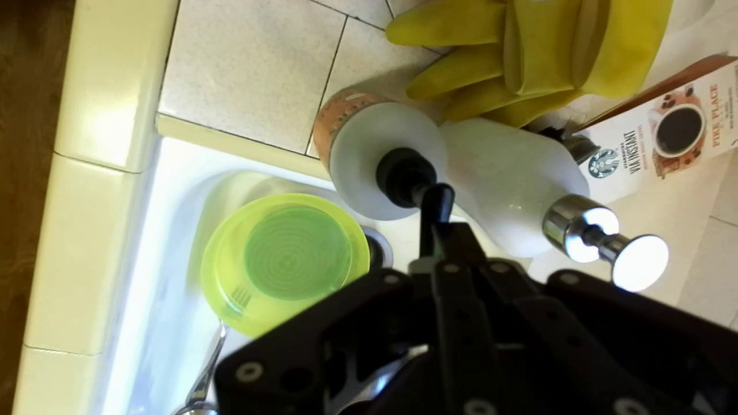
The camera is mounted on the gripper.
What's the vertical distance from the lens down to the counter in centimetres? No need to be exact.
33
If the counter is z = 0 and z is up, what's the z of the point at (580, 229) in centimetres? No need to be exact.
17
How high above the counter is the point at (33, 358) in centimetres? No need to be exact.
0
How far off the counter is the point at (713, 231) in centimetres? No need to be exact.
5
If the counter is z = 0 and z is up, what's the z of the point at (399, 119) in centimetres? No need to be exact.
12
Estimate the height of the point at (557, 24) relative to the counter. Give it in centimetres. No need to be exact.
4
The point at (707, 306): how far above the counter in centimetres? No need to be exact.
6
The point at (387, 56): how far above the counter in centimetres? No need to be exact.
0
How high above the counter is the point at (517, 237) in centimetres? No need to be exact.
13
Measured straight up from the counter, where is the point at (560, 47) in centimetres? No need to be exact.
4
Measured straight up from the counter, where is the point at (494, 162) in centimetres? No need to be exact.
10
